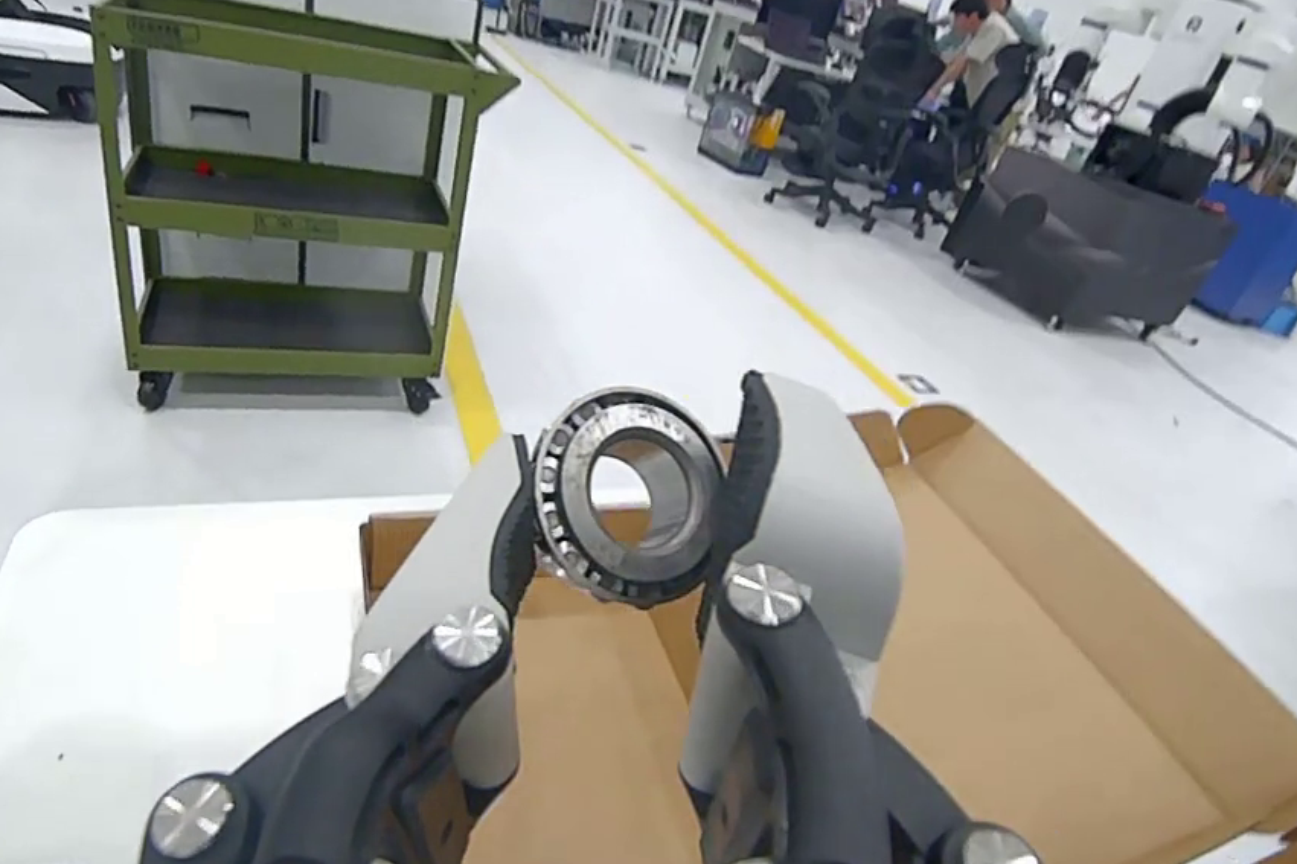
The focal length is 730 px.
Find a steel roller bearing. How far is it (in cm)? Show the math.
Position in the image: (646, 432)
Edges: (608, 599), (640, 391)
Size in pixels = sqrt((640 - 608)**2 + (599 - 391)**2) = 210 px
Real size ~ 3.5 cm
Depth = focal length * real size / size in pixels = 730 * 3.5 / 210 = 12.2 cm
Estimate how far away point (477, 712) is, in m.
0.09
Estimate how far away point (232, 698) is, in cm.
43.0
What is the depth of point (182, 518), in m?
0.53
